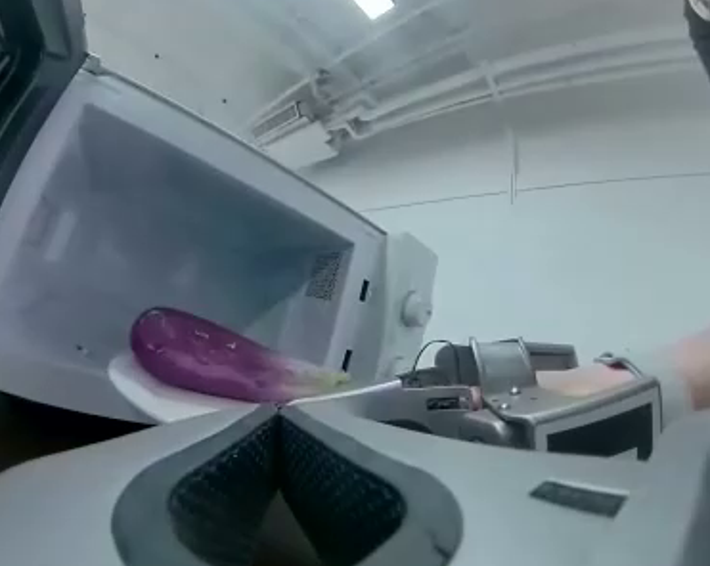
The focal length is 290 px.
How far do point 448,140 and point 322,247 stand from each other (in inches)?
102.91

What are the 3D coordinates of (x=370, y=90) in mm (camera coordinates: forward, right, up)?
(2506, 221, 1855)

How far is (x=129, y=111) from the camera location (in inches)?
5.59

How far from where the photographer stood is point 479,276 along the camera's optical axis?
1964mm

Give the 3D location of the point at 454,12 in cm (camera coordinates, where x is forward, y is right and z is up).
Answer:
(183.1, 95.1, 217.1)

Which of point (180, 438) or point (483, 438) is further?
point (483, 438)

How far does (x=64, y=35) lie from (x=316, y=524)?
0.848 ft

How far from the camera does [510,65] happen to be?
1.620 meters

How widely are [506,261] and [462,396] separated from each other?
1991 mm

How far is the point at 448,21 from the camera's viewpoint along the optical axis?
192.1 centimetres

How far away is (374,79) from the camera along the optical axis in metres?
2.424

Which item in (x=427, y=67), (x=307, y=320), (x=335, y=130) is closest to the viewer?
(x=307, y=320)

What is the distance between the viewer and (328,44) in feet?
7.259

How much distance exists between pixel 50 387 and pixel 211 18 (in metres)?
3.376

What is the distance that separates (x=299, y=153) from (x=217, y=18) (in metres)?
1.725

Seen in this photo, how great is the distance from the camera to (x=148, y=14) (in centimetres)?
171.9

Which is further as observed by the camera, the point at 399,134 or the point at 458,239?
the point at 399,134

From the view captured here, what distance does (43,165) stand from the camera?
0.106 metres

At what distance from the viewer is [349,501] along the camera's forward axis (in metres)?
0.070

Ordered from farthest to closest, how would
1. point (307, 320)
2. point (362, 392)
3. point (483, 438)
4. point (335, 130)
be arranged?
1. point (335, 130)
2. point (307, 320)
3. point (362, 392)
4. point (483, 438)

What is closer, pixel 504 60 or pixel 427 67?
pixel 504 60

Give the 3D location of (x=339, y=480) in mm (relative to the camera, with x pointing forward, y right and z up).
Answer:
(74, -2, -55)

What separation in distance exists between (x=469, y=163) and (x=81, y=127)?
2.572m
